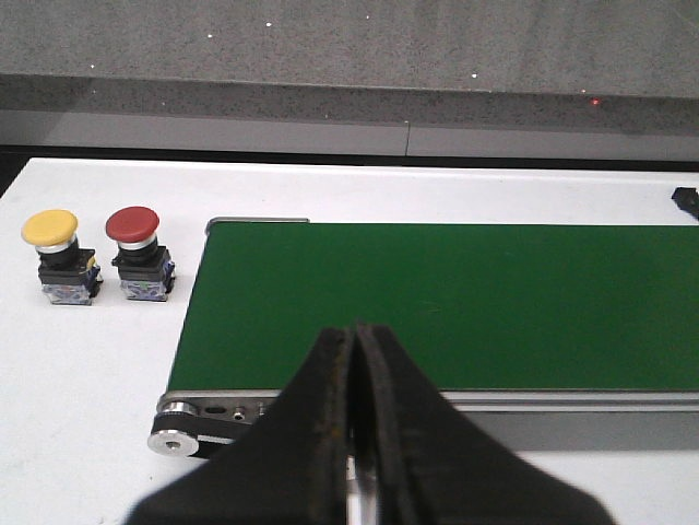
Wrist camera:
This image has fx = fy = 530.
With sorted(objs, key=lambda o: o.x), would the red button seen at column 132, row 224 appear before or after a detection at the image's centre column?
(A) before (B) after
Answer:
A
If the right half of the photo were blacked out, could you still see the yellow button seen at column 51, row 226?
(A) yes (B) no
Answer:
A
